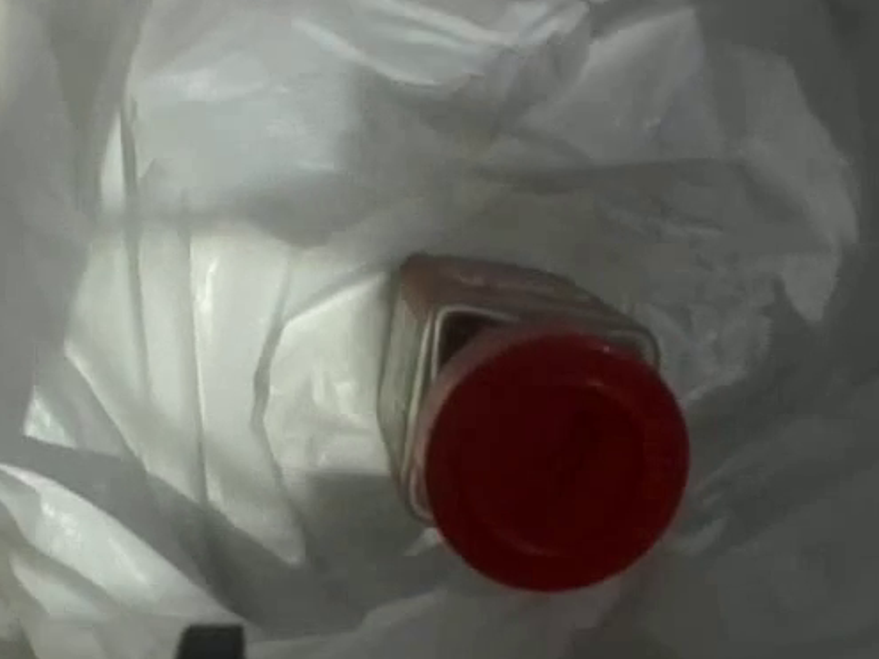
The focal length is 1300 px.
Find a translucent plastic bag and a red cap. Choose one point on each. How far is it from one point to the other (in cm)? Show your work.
Translucent plastic bag: at (753, 20), depth: about 29.4 cm
Red cap: at (556, 428), depth: about 20.9 cm
Offset across the image: about 11.3 cm
Depth offset = 29.4 - 20.9 = 8.5 cm
Straight-line distance = sqrt(offset across the image^2 + depth offset^2) = sqrt(11.3^2 + 8.5^2) = 14.1 cm
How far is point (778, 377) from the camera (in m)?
0.310
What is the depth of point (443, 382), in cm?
21.3
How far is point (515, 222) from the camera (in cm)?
30.3
